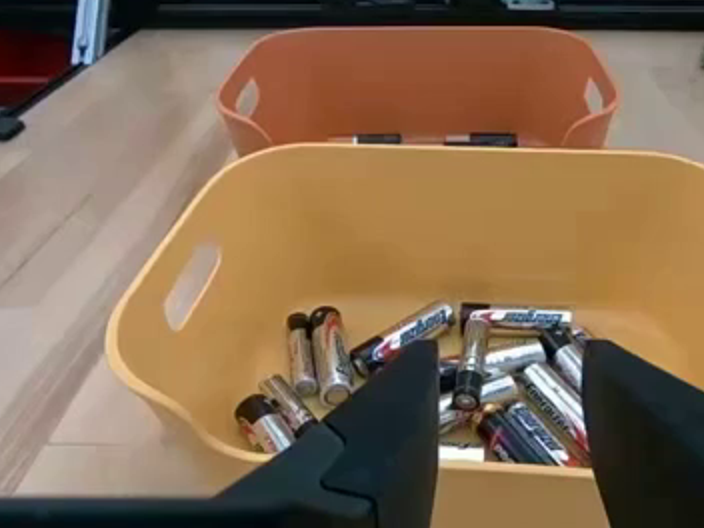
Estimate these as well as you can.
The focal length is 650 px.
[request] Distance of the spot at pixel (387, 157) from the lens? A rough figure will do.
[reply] 27 cm from the camera.
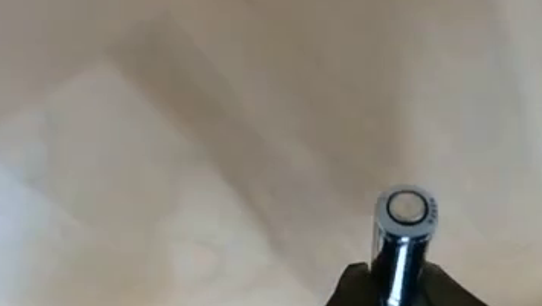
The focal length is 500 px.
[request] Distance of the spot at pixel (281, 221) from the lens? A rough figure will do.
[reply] 11 cm from the camera.
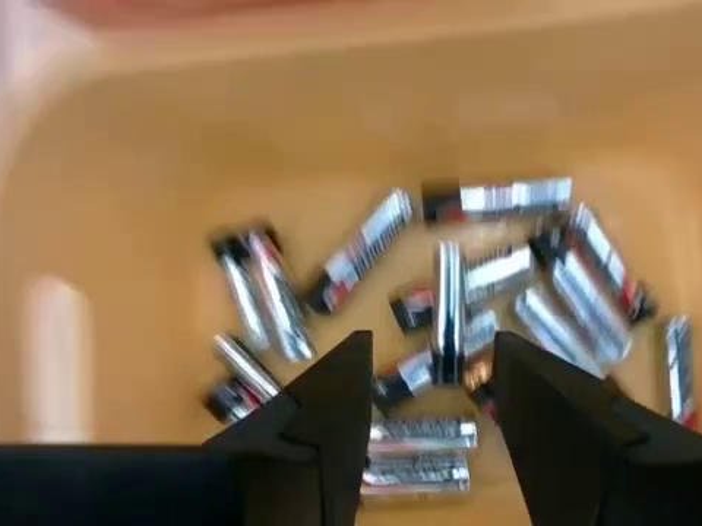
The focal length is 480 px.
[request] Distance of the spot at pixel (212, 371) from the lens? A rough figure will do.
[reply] 18 cm from the camera.
